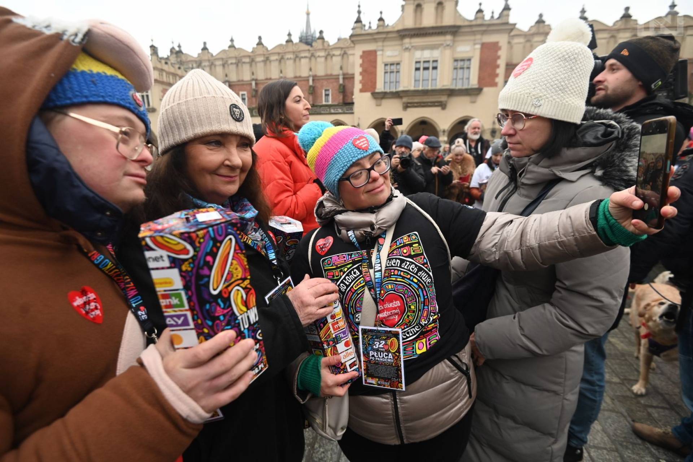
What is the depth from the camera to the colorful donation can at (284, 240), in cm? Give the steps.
Edges: (286, 216), (286, 260)
Physical span parallel to the image plane ≈ 24.4 cm
Span in the image = 260 − 216 = 44 px
Focal length ≈ 330 px
Distance = focal length × physical span ÷ span in the image = 330 × 24.4 ÷ 44 = 183.0 cm
